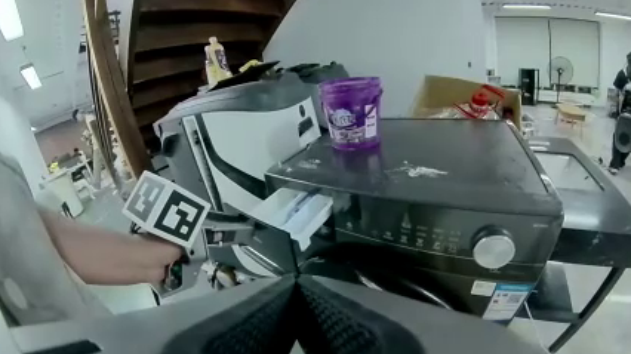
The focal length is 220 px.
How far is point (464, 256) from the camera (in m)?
0.31
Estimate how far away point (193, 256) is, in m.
0.27
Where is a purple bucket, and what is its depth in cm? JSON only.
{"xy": [348, 99], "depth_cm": 52.7}
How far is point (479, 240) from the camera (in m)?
0.28
